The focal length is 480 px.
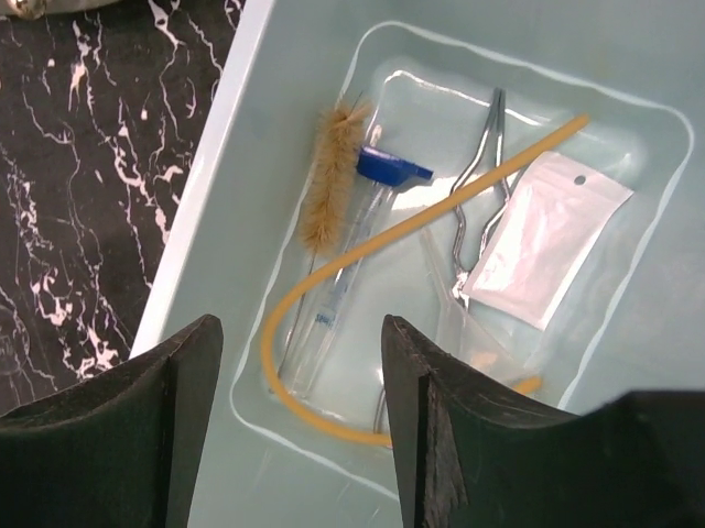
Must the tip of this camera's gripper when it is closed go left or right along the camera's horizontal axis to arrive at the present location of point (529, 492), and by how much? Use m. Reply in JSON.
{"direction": "right", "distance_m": 0.036}

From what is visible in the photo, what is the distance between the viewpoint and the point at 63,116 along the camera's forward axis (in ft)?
1.155

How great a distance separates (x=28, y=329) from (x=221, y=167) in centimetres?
30.0

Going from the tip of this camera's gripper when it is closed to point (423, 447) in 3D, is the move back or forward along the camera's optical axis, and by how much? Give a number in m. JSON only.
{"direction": "back", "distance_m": 0.059}

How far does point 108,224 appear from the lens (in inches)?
13.88

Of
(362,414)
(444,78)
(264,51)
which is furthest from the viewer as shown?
(362,414)

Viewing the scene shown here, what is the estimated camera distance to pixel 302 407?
1.059 ft

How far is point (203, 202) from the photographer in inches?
7.22

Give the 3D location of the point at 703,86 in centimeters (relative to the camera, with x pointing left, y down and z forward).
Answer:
(-15.3, -7.8, 21.6)

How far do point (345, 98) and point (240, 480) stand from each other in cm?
23.4

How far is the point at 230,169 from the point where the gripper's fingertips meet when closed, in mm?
79

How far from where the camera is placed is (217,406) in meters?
0.283

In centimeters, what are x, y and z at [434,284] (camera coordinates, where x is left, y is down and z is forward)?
(-5.2, 1.3, 30.7)

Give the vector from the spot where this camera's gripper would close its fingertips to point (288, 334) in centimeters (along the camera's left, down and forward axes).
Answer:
(2.7, 2.8, 17.0)

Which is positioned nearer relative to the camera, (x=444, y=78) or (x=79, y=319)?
(x=444, y=78)

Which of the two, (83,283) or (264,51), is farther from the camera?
(83,283)

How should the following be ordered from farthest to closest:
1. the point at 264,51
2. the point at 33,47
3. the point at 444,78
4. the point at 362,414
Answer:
the point at 33,47, the point at 362,414, the point at 444,78, the point at 264,51

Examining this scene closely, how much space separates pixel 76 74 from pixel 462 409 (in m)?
0.392

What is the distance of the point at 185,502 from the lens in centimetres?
10.6

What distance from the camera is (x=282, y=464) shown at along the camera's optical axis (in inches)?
12.68

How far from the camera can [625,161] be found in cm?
27.8

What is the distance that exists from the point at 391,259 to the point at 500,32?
14.0 cm

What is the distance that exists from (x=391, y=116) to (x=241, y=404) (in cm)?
20.7

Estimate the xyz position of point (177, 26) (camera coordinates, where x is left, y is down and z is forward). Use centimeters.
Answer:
(12.4, -16.8, 33.1)

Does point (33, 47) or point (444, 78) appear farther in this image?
point (33, 47)

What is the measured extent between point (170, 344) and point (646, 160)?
0.890 feet

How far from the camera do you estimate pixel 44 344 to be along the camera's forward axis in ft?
1.217
